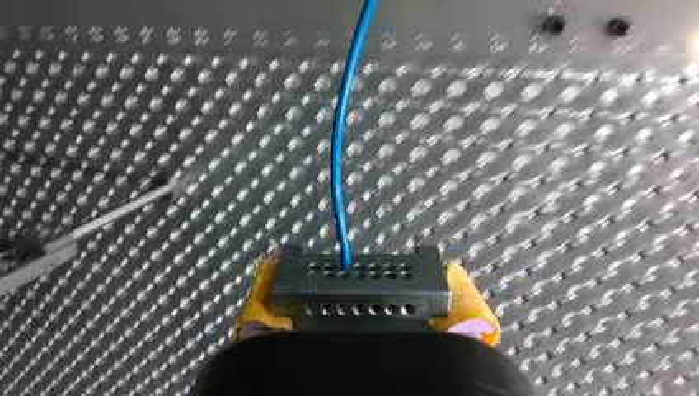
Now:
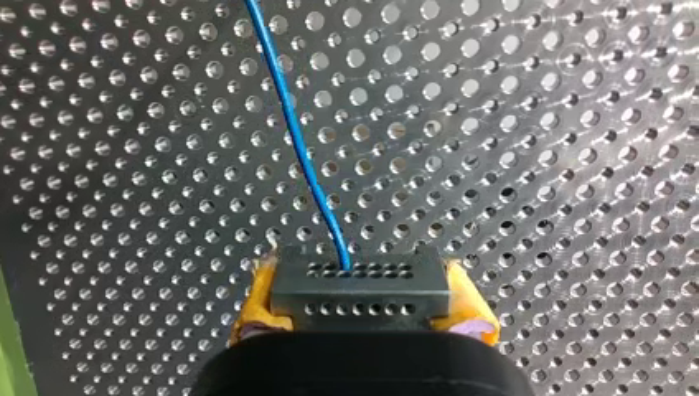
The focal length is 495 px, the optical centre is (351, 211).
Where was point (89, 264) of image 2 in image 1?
[24, 360]
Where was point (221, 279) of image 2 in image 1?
[104, 390]
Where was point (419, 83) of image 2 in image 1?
[222, 306]
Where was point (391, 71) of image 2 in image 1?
[205, 295]
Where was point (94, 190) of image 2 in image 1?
[26, 318]
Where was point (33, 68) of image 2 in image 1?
out of view
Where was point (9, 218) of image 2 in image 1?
out of view
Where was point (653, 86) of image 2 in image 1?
hidden
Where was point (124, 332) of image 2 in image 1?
out of view
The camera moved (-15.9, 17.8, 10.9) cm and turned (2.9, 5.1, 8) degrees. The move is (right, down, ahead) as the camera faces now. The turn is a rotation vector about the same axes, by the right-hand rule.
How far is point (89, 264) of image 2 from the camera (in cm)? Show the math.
In image 1: (24, 360)
Lens distortion: small
With the camera's turn undone = (24, 360) rotated by (-2.9, -5.1, -8) degrees = (-22, 450)
Disparity in y = 450 - 264 = 186 px
Pixels from centre = 450 - 211 = 239 px
Depth = (focal length × move down - pixels from centre × move ahead) / disparity = (495 × 17.8 - 239 × 10.9) / 186 = (8811 - 2605.1) / 186 = 6205.9 / 186 = 33.4 cm
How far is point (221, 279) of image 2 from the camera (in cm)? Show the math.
In image 1: (104, 390)
Lens distortion: small
With the camera's turn undone = (104, 390) rotated by (-2.9, -5.1, -8) degrees = (72, 467)
Disparity in y = 467 - 279 = 188 px
Pixels from centre = 467 - 211 = 256 px
Depth = (focal length × move down - pixels from centre × move ahead) / disparity = (495 × 17.8 - 256 × 10.9) / 188 = (8811 - 2790.4) / 188 = 6020.6 / 188 = 32.0 cm
